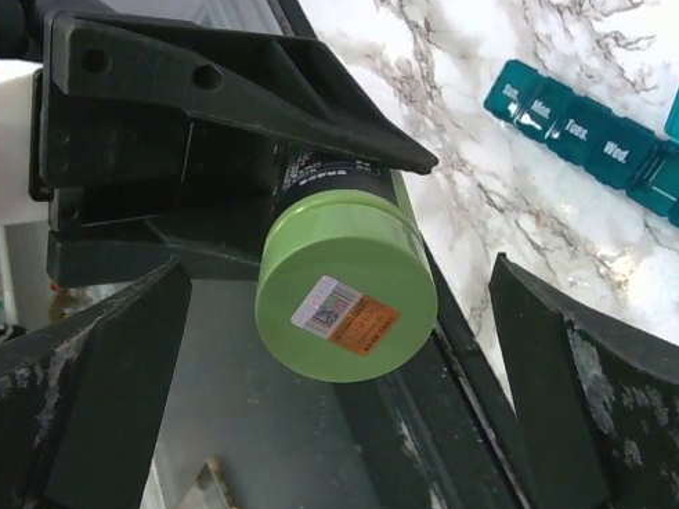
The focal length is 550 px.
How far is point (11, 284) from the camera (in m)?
1.891
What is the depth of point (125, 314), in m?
0.106
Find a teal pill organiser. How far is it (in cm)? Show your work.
Position in the image: (544, 109)
Edge pixels: (526, 134), (561, 83)
Apparent size = sqrt((561 - 526)^2 + (134 - 83)^2) = 62 px
Real size ≈ 3.9 cm
Distance = focal length * real size / apparent size = 550 * 3.9 / 62 = 34.6 cm
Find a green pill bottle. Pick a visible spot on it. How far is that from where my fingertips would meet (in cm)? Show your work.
Where the fingertips would meet: pixel (339, 271), depth ≈ 14.9 cm
Green pill bottle: pixel (347, 296), depth ≈ 14.3 cm
Ahead = object depth - fingertip depth = 14.3 - 14.9 = -0.6 cm
Right of the fingertips ≈ 0.2 cm
Down from the fingertips ≈ 0.6 cm
Straight-line distance = sqrt(ahead^2 + right^2 + down^2) = sqrt((-0.6)^2 + 0.2^2 + 0.6^2) = 0.9 cm
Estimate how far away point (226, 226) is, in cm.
21.8
